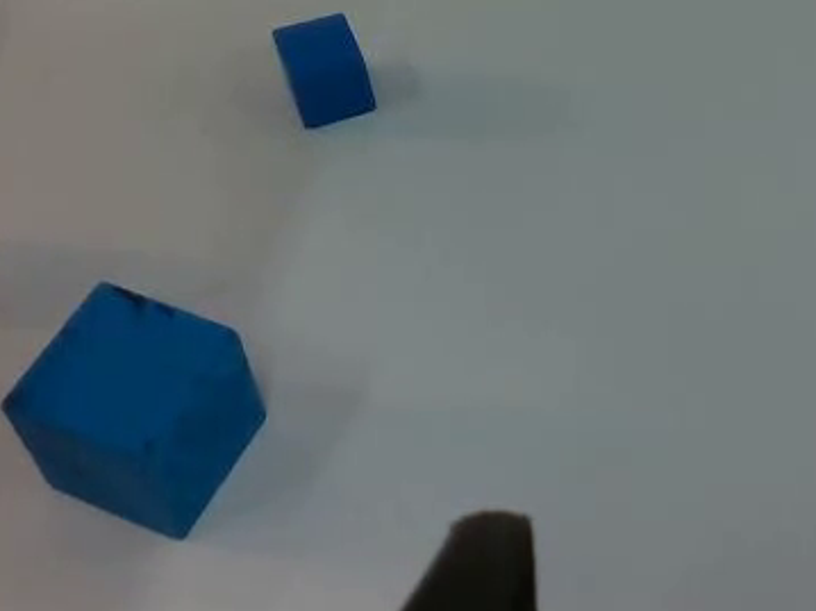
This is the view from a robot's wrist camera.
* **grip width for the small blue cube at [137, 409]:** 65 mm
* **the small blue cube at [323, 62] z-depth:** 517 mm
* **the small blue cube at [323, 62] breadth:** 29 mm
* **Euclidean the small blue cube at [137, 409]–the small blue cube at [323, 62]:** 169 mm
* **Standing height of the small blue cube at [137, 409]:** 49 mm
